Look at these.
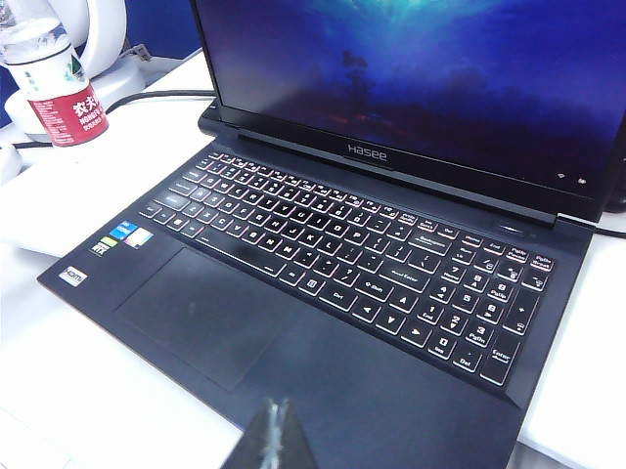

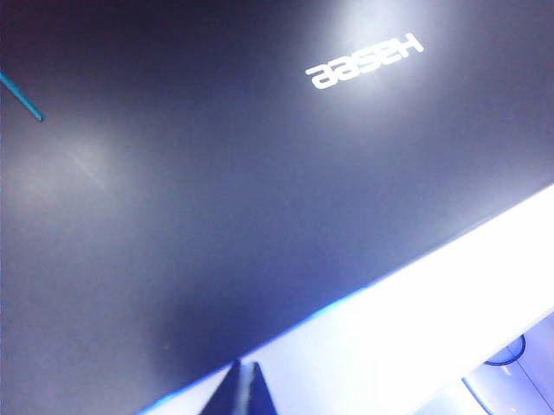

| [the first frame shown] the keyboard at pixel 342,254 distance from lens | 33.3 centimeters. |
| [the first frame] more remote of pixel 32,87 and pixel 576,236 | Pixel 32,87. |
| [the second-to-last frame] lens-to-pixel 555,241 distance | 31.3 centimeters. |
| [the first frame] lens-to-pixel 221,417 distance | 28.3 centimeters. |
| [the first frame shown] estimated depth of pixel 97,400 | 30.9 centimeters. |
